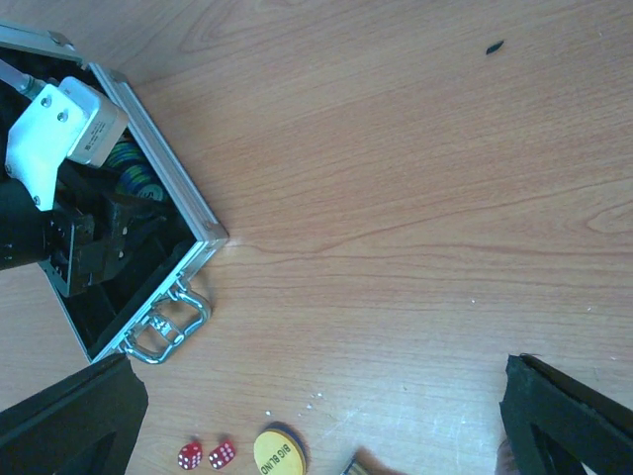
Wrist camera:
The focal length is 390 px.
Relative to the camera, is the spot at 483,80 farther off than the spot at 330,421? nope
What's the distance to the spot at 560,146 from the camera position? 207 mm
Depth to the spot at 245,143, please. 308 mm
